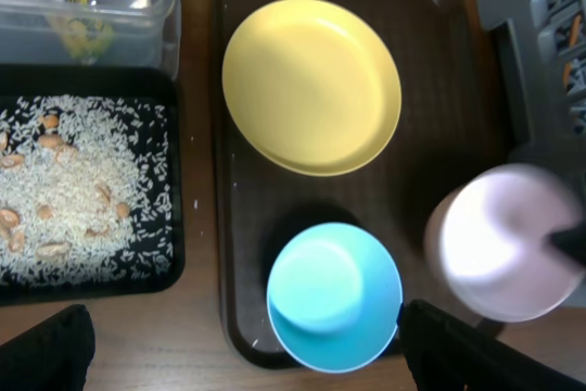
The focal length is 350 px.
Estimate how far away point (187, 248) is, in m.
0.316
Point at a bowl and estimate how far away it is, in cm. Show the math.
Location: (333, 284)
Edge pixels: (267, 298), (402, 298)
Size in pixels = 402 - 267 = 135 px
Real size ≈ 11.5 cm
Distance from the camera = focal length · real size / size in pixels = 350 · 11.5 / 135 = 29.8 cm
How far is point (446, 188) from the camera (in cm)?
37.7
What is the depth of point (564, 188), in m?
0.313
